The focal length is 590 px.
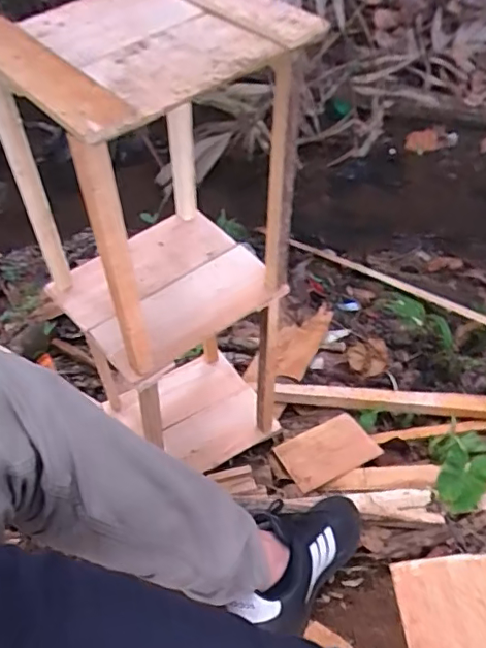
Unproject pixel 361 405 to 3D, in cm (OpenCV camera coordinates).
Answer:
(21.4, 14.9, 106.2)

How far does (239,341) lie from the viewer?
1.188 m

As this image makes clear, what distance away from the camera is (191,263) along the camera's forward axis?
797 mm

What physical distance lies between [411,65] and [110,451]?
6.133 ft

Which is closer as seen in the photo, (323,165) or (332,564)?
(332,564)

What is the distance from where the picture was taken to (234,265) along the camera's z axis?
80.1 centimetres

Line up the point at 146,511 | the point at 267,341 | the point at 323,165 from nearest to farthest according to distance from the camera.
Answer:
the point at 146,511, the point at 267,341, the point at 323,165

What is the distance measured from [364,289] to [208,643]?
1.114 metres

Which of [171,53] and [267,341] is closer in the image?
[171,53]

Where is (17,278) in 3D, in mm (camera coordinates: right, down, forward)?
(-506, -101, 1304)

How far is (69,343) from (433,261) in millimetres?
938

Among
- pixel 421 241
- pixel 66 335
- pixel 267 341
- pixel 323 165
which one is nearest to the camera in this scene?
pixel 267 341

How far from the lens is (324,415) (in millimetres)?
1066

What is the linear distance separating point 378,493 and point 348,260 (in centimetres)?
75.2

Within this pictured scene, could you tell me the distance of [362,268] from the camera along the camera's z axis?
1.478 metres

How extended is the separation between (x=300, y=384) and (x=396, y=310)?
12.67 inches

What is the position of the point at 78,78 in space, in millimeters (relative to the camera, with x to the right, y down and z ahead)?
(-136, -200, 502)

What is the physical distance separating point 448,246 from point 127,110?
4.266ft

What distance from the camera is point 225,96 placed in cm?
171.9

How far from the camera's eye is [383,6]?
2178 mm

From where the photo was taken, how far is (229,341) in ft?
3.913

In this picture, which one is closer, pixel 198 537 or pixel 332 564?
pixel 198 537

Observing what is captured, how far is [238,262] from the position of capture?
800mm
